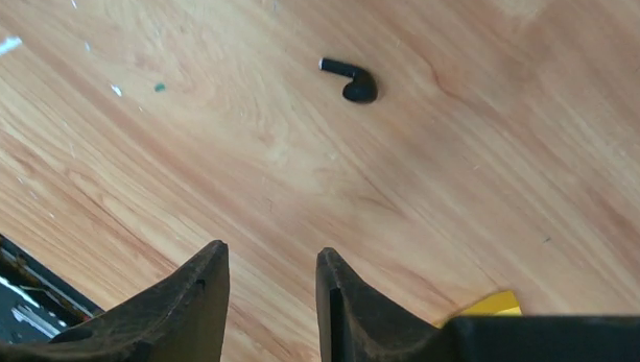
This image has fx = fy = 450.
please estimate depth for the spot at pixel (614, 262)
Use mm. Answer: Around 241 mm.
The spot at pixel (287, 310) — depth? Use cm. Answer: 27.5 cm, roughly.
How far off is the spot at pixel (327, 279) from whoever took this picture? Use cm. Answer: About 11.0 cm from the camera.
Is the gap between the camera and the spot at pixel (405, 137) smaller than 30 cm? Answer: yes
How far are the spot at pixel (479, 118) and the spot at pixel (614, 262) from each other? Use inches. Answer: Close to 4.2 in.
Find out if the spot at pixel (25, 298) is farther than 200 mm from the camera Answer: yes
